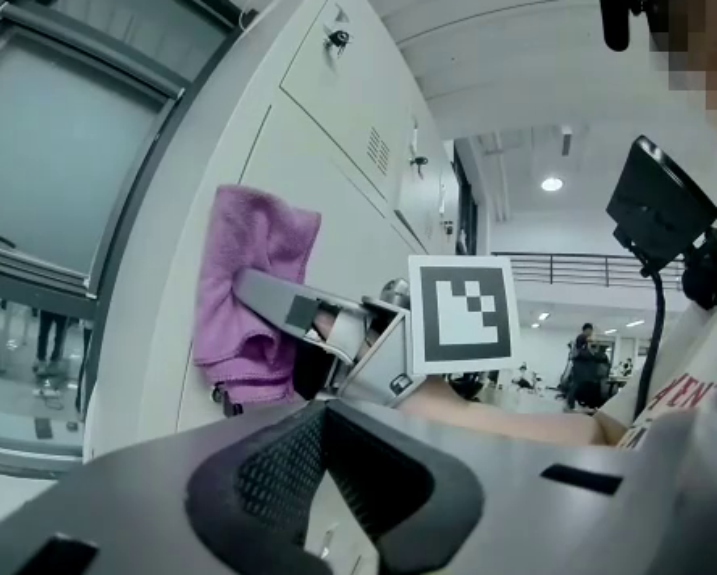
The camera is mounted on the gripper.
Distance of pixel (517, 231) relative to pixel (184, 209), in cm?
Roughly 703.3 cm in a straight line.
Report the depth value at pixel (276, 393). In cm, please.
Roughly 17.5 cm.
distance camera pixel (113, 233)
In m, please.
About 0.529 m from the camera.
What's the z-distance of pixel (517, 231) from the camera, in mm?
It's about 5666 mm away.
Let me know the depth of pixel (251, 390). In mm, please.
Looks like 167 mm.
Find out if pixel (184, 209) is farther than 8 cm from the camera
Yes
